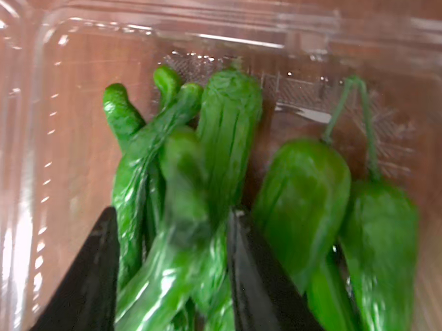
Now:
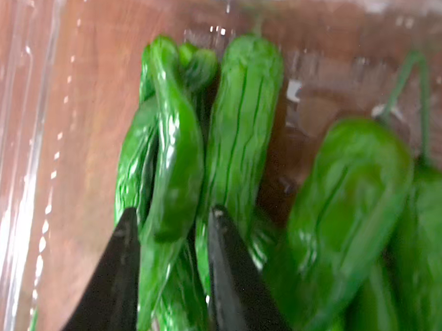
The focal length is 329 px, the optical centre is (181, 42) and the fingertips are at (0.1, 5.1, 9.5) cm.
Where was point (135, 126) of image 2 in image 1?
[127, 159]
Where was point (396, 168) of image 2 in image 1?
[330, 182]
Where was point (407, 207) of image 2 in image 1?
[349, 218]
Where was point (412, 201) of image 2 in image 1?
[357, 212]
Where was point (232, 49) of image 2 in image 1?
[210, 85]
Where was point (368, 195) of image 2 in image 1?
[301, 207]
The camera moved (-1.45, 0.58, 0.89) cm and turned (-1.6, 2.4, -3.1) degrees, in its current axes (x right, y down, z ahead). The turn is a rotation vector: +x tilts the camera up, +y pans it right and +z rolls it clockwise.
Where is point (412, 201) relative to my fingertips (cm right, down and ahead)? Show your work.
Match in image 1: (357, 212)
Lens distortion: small
Without the rotation = (357, 212) rotated by (1.6, -2.4, 3.1) degrees = (329, 206)
Parallax in x = 329 - 412 = -83 px
Pixels from centre = 329 - 181 = 148 px
Depth = (focal length * move right - pixels from centre * move ahead) / parallax = (329 * (-1.45) - 148 * 0.89) / (-83) = (-477.05 - 131.72) / (-83) = -608.77 / (-83) = 7.3 cm
Right of the camera: about 5.2 cm
Down from the camera: about 3.3 cm
From the fingertips = (right, down, depth) - fingertips = (5.2, 3.3, 7.3) - (0.1, 5.1, 9.5) = (5.1, -1.8, -2.2) cm
Is that point where the fingertips would close? no
